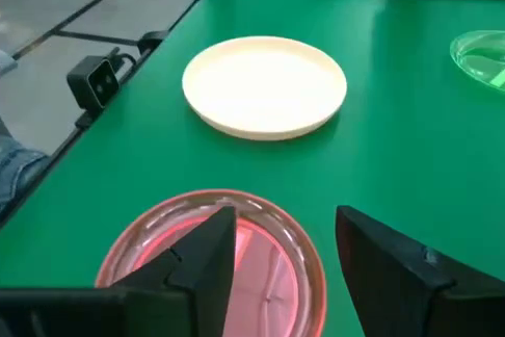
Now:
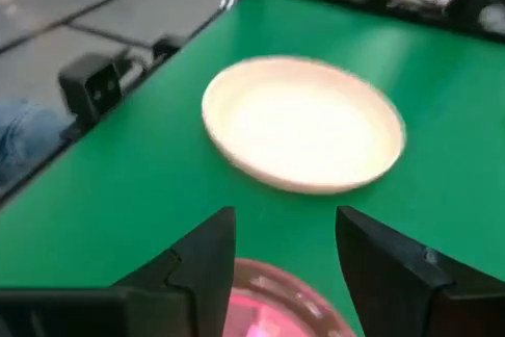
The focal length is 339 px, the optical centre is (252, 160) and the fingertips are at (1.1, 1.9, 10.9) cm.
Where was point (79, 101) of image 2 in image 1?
[85, 95]
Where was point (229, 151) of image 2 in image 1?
[209, 118]
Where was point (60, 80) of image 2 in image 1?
[68, 80]
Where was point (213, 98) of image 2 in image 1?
[190, 79]
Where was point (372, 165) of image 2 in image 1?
[326, 109]
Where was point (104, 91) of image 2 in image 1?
[104, 84]
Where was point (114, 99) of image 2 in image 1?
[113, 90]
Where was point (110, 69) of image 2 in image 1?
[106, 65]
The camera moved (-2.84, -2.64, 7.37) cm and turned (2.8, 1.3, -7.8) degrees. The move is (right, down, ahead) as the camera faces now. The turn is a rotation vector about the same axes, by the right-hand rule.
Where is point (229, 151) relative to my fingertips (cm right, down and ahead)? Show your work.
In image 1: (209, 118)
Lens distortion: small
Corrected for the turn = (209, 118) rotated by (-2.8, -1.3, 7.8) degrees = (206, 129)
Parallax in x = 206 - 229 = -23 px
Pixels from centre = 206 - 252 = -46 px
Depth = (focal length * move right - pixels from centre * move ahead) / parallax = (339 * (-2.84) - (-46) * 7.37) / (-23) = (-962.76 - (-339.02)) / (-23) = -623.74 / (-23) = 27.1 cm
Right of the camera = (x - centre x) * depth / focal length = (229 - 252) * 27.1 / 339 = -1.8 cm
Down from the camera = (y - centre y) * depth / focal length = (151 - 160) * 27.1 / 339 = -0.7 cm
Offset = (right, down, depth) - fingertips = (-1.8, -0.7, 27.1) - (1.1, 1.9, 10.9) = (-2.9, -2.6, 16.2) cm
Is that point where the fingertips would close? no
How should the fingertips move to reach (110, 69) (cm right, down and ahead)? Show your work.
In image 1: (106, 65)
Lens distortion: small
Corrected for the turn = (106, 65) rotated by (-2.8, -1.3, 7.8) degrees = (112, 63)
Parallax in y = 63 - 69 = -6 px, too small to triangulate
Estimated depth ~ 30.4 cm
Right of the camera ~ -12.8 cm
Down from the camera ~ -8.3 cm
Offset = (right, down, depth) - fingertips = (-12.8, -8.3, 30.4) - (1.1, 1.9, 10.9) = (-13.9, -10.2, 19.5) cm
Is that point where the fingertips would close? no
